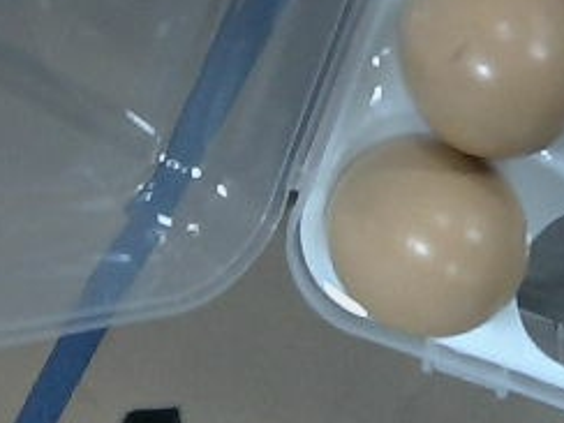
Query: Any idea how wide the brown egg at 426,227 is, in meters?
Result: ~0.041 m
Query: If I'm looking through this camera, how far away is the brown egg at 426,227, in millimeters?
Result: ~213 mm
